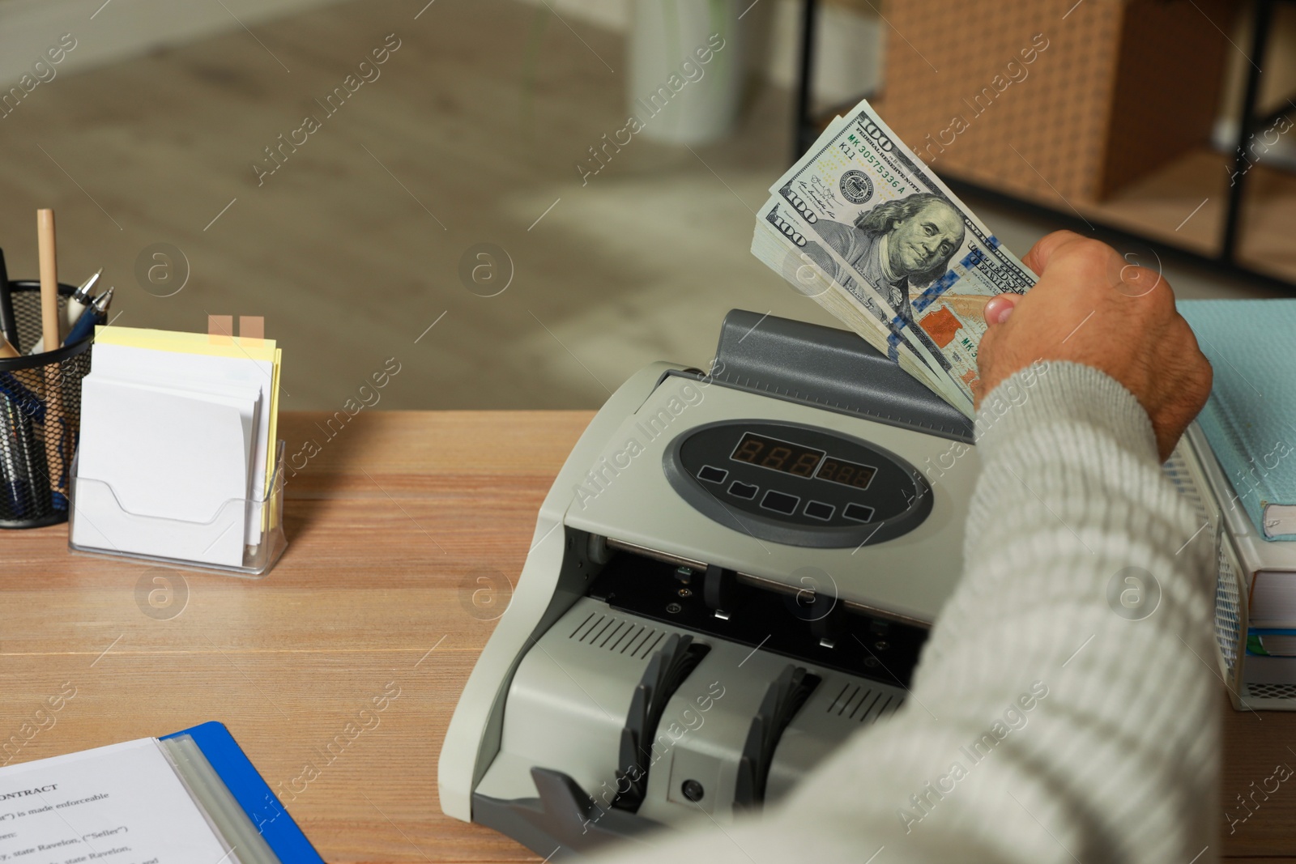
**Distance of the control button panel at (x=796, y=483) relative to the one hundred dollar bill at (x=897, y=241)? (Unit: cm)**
distance from the one hundred dollar bill at (x=897, y=241) to the control button panel at (x=796, y=483) is roughly 15.7 cm

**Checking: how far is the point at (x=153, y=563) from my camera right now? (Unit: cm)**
From where the picture was taken, the point at (x=153, y=563) is about 92.0 cm away.

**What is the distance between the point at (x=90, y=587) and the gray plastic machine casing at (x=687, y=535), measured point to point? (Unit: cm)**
Going straight from the point at (x=90, y=587) to the gray plastic machine casing at (x=687, y=535) covers 30.8 cm.

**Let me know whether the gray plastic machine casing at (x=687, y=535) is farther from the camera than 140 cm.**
No

